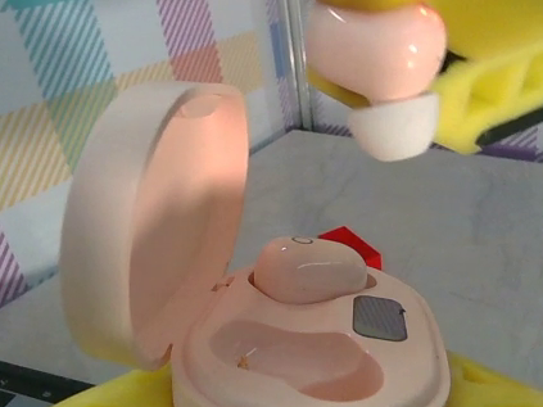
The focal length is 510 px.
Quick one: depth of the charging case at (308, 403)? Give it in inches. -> It's 2.2 inches away.
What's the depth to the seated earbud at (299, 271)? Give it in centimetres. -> The seated earbud at (299, 271) sits about 8.6 centimetres away.
